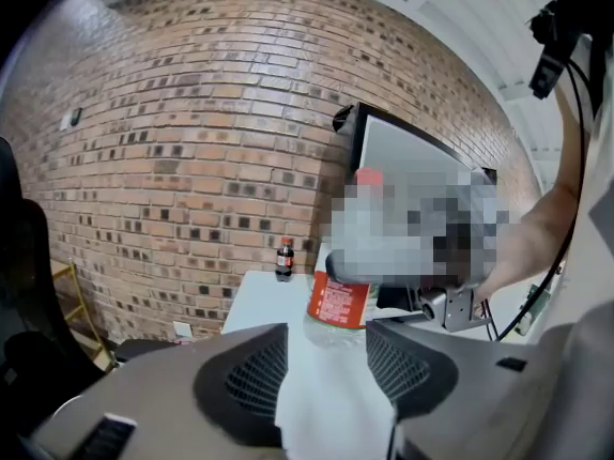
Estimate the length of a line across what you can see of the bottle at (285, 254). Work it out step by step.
Physical size ≈ 15.0 cm
Edges: (282, 280), (287, 238)
Apparent size = √((287 - 282)² + (280 - 238)²) = 42 px
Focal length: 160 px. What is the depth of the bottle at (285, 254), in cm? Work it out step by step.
Depth = focal length · physical size / apparent size = 160 · 15.0 / 42 = 57.1 cm
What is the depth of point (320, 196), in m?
0.49
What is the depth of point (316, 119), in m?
0.51
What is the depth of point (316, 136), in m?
0.53
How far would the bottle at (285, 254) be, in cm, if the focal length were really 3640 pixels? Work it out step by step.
Depth = focal length · physical size / apparent size = 3640 · 15.0 / 42 = 1300.0 cm
